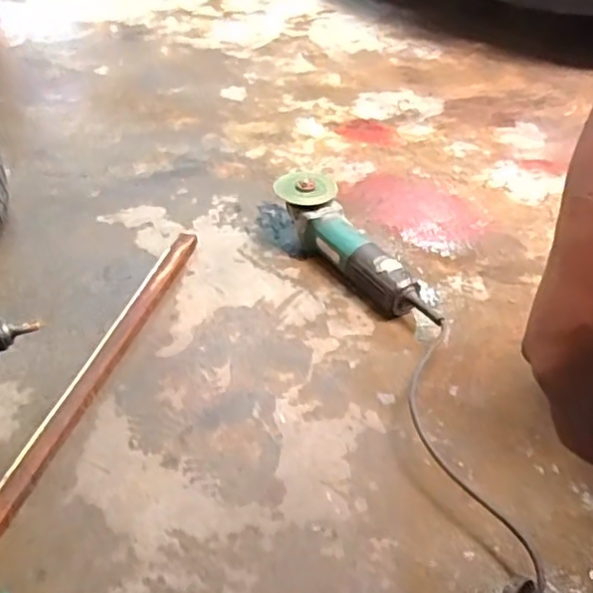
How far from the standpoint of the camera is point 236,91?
1.369 meters

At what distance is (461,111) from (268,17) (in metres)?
0.767

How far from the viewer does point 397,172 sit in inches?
43.20

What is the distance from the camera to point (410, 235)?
950mm

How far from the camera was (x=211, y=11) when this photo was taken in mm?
1792

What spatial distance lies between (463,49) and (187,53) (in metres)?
0.702

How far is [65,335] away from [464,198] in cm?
65.4

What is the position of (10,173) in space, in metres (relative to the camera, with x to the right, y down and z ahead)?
(-0.492, -0.211, 1.067)

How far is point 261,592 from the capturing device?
530mm

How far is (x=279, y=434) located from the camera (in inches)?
25.82

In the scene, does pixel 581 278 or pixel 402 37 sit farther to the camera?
pixel 402 37

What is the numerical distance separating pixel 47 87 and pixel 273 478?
1.141 m

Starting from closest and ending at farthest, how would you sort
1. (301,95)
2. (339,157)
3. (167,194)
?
(167,194), (339,157), (301,95)

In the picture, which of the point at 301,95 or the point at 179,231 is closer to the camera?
the point at 179,231

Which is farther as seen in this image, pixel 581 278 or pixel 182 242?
pixel 182 242

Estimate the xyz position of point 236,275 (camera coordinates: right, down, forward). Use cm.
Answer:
(-8.4, -3.0, 86.8)

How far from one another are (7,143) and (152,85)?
0.360m

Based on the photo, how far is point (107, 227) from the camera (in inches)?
38.09

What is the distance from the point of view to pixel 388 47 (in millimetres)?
1589

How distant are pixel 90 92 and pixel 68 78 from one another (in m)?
0.095

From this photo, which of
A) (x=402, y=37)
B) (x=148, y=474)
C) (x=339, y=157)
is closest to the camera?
(x=148, y=474)

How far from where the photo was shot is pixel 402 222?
3.214ft

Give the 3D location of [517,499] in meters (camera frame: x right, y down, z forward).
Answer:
(0.211, 0.194, 0.590)
